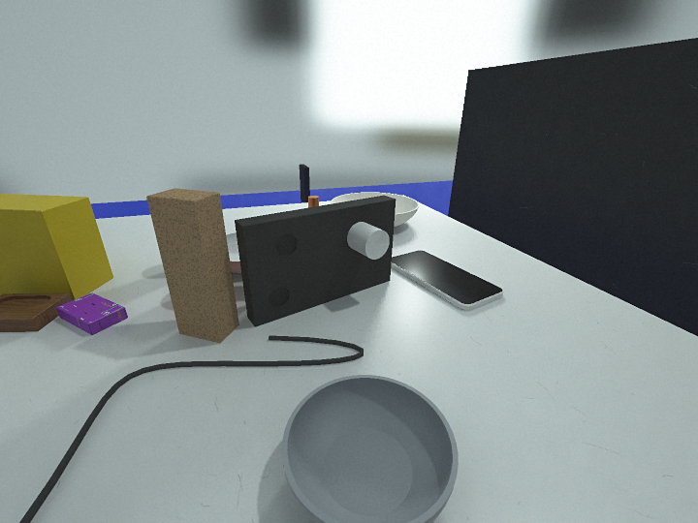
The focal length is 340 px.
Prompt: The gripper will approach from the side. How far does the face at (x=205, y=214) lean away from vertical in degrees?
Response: 0 degrees

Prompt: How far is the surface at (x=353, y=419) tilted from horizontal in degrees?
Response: 31 degrees

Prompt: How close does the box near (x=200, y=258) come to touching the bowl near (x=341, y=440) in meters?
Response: 0.137 m

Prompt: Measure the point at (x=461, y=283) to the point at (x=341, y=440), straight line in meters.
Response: 0.275 m

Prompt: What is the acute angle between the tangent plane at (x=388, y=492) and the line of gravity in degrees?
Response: 90 degrees

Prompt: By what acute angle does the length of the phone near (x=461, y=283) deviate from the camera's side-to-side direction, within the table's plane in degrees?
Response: 58 degrees

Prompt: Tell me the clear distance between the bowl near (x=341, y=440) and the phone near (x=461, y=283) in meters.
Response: 0.178 m

